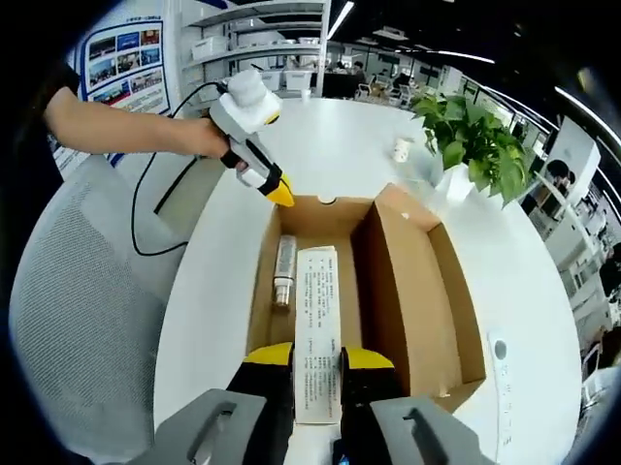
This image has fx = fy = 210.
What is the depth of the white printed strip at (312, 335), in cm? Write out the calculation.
True size ~ 2.6 cm
Endpoints: (295, 335), (340, 335)
Apparent size = 340 - 295 = 45 px
Depth = focal length * true size / apparent size = 210 * 2.6 / 45 = 12.1 cm
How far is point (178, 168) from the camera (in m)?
1.67
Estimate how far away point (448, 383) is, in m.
0.19
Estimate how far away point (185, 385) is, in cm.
19.9
